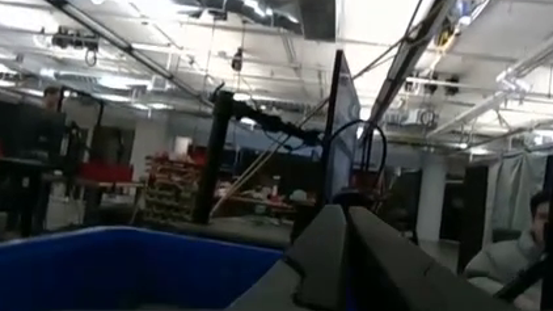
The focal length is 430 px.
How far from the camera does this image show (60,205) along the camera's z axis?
4.355 m

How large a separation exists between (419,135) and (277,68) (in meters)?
1.839

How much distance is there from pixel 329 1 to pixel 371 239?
3443 mm

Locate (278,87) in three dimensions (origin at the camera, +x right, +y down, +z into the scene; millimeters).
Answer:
(30, -813, 5073)

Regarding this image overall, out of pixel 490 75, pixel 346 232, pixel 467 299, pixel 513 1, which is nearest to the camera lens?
pixel 467 299

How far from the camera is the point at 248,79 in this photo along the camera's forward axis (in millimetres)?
5050

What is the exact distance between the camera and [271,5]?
3577 mm

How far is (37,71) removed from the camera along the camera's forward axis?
5.178 metres

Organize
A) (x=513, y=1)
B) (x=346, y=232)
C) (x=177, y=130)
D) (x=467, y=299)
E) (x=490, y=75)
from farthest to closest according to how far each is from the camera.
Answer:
(x=177, y=130)
(x=490, y=75)
(x=513, y=1)
(x=346, y=232)
(x=467, y=299)

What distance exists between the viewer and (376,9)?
352.0 cm

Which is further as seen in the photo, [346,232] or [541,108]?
[541,108]

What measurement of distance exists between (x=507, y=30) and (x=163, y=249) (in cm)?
375.2

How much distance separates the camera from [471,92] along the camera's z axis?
461.4cm

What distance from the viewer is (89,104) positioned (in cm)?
505.0

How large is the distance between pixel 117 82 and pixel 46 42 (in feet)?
2.965

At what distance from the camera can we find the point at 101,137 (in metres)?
4.871

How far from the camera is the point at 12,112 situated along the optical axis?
456.1cm

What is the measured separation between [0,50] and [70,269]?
5648 millimetres

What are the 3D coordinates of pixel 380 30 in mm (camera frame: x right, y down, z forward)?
(969, -1156, 3861)

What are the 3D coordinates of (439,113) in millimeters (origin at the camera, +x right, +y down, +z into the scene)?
(1861, -478, 4704)

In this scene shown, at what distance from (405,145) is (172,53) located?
2902 mm

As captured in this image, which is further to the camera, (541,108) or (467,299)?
(541,108)
